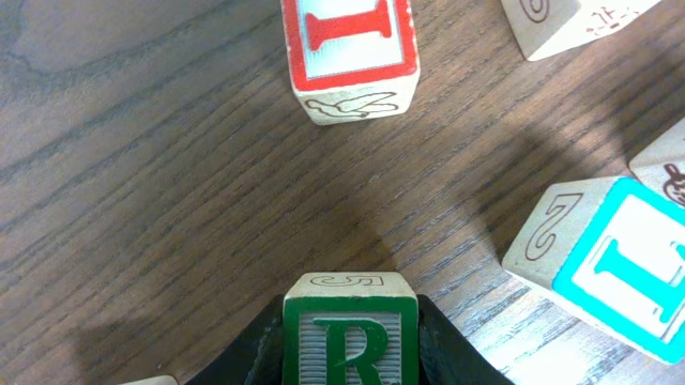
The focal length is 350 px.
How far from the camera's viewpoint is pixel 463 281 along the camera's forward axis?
10.4cm

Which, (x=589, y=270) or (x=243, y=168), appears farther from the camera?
(x=243, y=168)

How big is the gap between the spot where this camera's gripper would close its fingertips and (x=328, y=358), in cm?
2.3

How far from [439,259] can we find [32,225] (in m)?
0.132

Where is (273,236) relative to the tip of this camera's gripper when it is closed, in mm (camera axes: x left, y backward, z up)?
(21, -13, 20)

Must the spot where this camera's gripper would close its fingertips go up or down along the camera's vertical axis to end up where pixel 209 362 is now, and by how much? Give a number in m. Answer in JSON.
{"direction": "down", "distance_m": 0.019}

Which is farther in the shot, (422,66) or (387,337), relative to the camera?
(422,66)

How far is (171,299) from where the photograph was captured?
0.109 meters

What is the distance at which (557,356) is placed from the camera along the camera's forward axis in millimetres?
101

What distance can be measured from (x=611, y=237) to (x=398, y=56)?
0.199 feet

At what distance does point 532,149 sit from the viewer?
0.105 meters

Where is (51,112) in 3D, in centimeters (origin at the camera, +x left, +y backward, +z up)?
(9.8, -11.5, 2.7)

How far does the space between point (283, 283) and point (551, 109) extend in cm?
9.8

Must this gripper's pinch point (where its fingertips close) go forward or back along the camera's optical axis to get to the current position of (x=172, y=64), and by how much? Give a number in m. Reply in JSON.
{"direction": "forward", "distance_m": 0.019}

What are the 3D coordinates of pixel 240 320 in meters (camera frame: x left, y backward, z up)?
(0.032, -0.107, -0.040)

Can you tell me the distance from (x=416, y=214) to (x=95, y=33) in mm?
123

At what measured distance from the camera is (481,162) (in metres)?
0.106

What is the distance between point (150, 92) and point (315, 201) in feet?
0.216

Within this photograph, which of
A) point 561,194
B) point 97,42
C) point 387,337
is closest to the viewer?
point 387,337

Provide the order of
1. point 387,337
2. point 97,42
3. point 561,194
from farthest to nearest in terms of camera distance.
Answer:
point 97,42 → point 561,194 → point 387,337

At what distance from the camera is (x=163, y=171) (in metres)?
0.112

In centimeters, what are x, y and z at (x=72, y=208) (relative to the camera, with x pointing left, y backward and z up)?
(8.9, -11.3, -0.5)

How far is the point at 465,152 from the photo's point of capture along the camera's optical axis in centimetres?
10.7

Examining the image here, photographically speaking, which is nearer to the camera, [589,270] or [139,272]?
[589,270]

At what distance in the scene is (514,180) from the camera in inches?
4.14

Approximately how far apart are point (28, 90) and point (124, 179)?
0.047 metres

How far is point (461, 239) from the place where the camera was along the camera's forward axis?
0.344 feet
